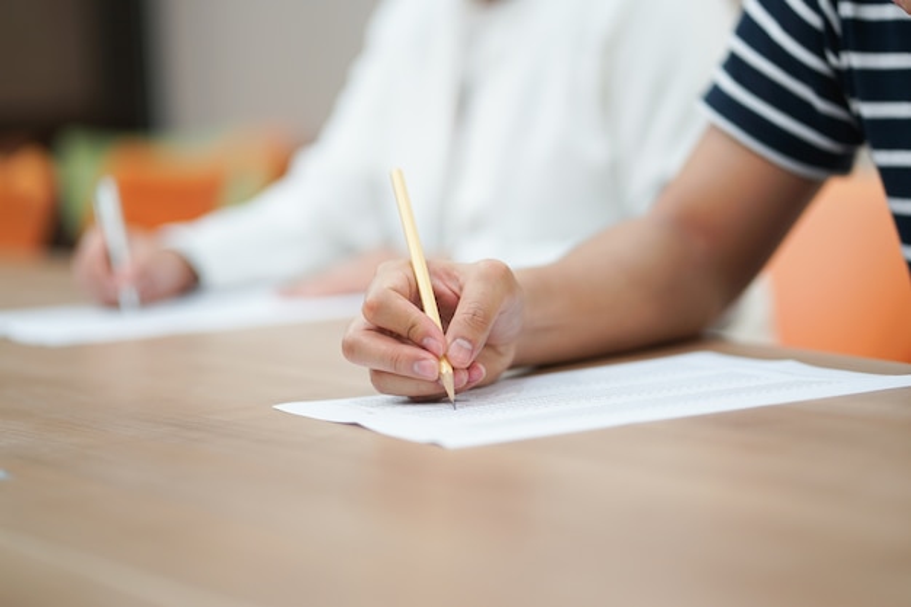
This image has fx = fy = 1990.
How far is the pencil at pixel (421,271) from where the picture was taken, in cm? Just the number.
121.9
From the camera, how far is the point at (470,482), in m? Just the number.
1.021
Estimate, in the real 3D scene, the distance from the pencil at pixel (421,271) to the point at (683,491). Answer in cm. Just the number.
28.3
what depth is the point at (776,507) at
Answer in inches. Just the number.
38.2
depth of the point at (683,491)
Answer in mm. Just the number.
997
